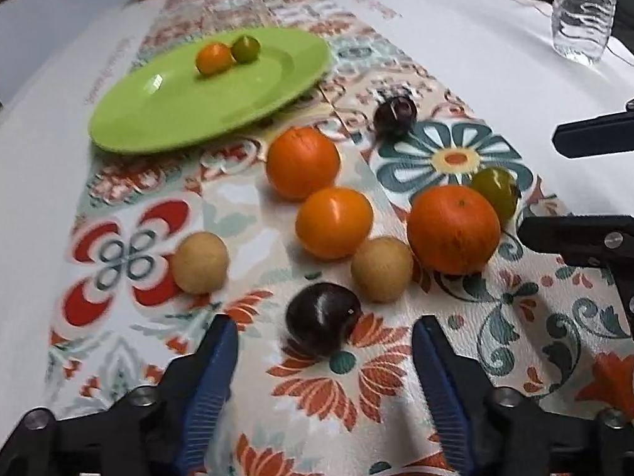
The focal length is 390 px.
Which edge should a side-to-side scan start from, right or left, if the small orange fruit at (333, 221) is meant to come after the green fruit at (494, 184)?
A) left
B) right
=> B
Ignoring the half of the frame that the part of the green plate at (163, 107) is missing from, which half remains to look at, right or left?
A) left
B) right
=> A
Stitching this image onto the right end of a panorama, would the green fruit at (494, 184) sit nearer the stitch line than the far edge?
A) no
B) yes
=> A
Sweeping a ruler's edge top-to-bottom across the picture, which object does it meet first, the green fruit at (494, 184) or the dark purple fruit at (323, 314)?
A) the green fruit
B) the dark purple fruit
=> A
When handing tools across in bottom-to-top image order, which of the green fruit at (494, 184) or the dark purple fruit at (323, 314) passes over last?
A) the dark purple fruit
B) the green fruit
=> B
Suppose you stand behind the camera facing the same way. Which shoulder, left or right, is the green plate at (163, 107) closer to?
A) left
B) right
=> A
